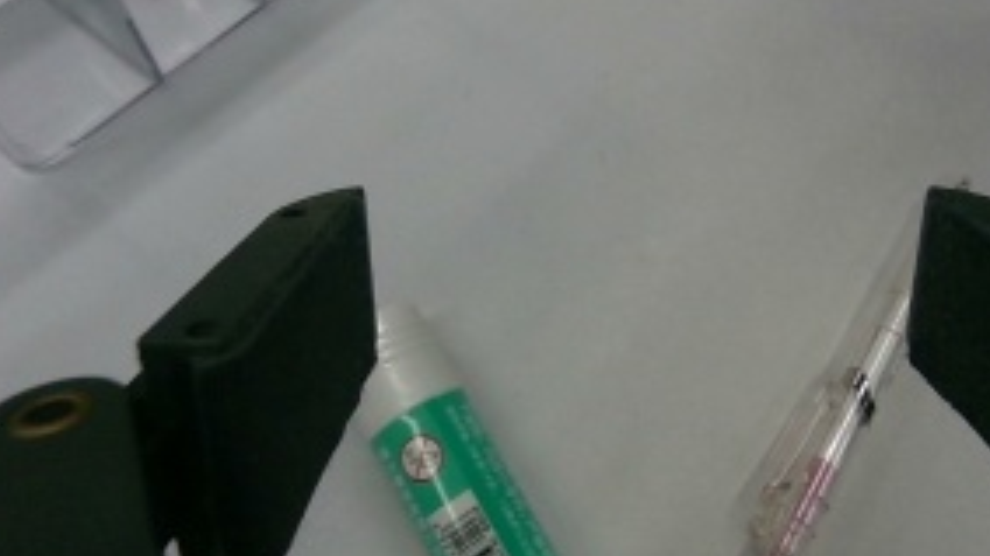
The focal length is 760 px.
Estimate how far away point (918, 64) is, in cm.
28.1
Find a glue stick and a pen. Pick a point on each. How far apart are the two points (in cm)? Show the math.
Glue stick: pixel (460, 494), depth ≈ 16.4 cm
Pen: pixel (827, 445), depth ≈ 20.7 cm
Offset in the image plane ≈ 9.4 cm
Depth offset = 20.7 - 16.4 = 4.3 cm
Distance = √(offset in the image plane² + depth offset²) = √(9.4² + 4.3²) = 10.3 cm
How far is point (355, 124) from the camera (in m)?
0.232
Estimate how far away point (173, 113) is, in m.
0.225
